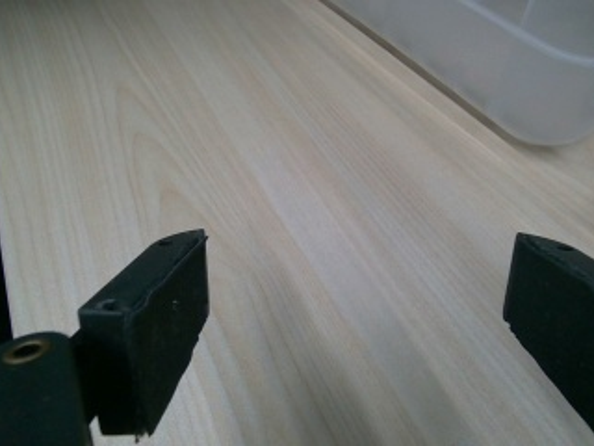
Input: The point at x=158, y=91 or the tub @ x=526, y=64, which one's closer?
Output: the tub @ x=526, y=64
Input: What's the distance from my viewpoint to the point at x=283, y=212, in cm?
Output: 16.7 cm
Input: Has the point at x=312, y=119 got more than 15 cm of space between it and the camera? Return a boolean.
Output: true
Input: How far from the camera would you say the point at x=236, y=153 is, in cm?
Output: 18.8 cm
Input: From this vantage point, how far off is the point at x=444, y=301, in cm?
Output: 13.9 cm
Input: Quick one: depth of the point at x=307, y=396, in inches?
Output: 5.0 in
